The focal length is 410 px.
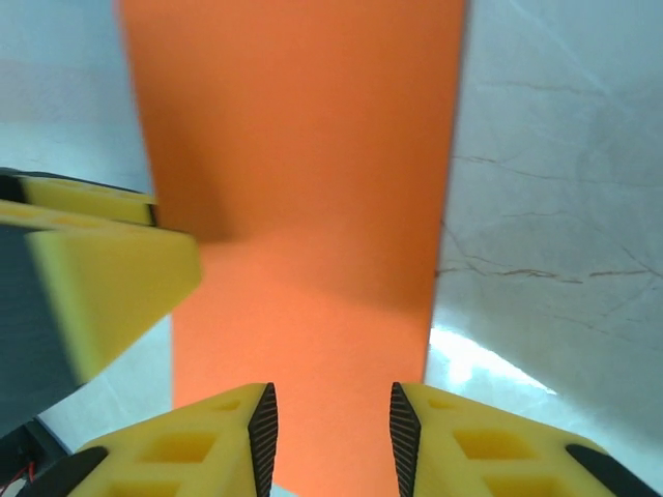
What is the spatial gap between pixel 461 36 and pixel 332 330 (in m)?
0.092

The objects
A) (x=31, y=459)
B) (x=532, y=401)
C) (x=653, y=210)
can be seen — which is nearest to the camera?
(x=653, y=210)

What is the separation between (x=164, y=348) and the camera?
0.209 m

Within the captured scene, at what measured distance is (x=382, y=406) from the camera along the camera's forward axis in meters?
0.130

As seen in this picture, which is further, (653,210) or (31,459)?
(31,459)

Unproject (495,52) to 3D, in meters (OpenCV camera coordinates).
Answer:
(0.037, -0.043, 0.089)

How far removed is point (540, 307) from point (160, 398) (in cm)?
20.6

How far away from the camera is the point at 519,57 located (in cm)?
8.6

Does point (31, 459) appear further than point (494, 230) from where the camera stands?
Yes

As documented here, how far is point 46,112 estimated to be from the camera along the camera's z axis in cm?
23.4

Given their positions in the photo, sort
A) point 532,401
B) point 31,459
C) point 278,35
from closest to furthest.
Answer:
1. point 532,401
2. point 278,35
3. point 31,459

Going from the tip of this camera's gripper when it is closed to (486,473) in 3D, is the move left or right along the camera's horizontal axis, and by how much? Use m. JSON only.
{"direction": "right", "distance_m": 0.021}

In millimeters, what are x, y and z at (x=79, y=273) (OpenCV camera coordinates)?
(-53, 5, 87)

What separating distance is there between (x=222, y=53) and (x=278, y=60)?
0.086 feet

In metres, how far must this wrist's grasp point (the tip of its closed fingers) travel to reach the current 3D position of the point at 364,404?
0.045

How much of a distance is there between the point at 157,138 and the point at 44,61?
11.4 cm

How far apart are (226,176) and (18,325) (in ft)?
0.270

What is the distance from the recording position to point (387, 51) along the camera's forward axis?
0.338 feet

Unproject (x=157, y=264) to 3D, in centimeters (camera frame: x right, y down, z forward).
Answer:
(-4.3, 0.4, 10.3)

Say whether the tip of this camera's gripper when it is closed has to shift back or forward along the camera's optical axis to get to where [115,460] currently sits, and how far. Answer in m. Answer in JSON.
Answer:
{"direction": "back", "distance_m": 0.033}

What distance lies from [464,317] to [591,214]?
0.126 ft

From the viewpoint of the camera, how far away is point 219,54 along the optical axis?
0.139 meters

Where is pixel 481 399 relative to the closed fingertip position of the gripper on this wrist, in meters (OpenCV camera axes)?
(0.040, 0.005, 0.016)

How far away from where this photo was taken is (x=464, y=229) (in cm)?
10.1

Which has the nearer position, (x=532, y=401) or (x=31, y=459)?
(x=532, y=401)

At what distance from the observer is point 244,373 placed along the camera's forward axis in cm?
17.0

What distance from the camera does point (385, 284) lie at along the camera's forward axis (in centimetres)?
11.9
